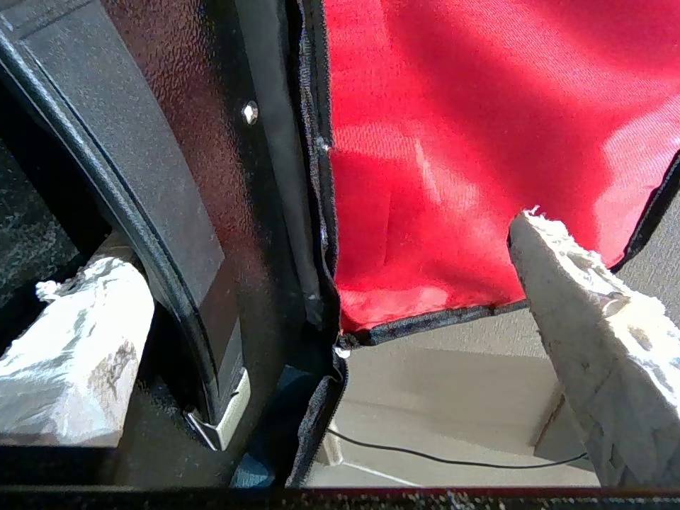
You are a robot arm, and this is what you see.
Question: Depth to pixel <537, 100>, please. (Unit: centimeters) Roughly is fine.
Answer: Depth: 19cm.

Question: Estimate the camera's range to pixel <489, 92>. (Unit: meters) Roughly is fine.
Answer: About 0.18m from the camera.

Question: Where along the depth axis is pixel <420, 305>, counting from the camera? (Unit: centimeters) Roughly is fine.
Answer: Approximately 25cm.

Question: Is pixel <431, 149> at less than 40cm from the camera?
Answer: yes

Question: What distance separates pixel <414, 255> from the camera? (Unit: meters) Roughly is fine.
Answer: Roughly 0.23m from the viewpoint.

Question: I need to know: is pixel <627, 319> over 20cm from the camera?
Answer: no

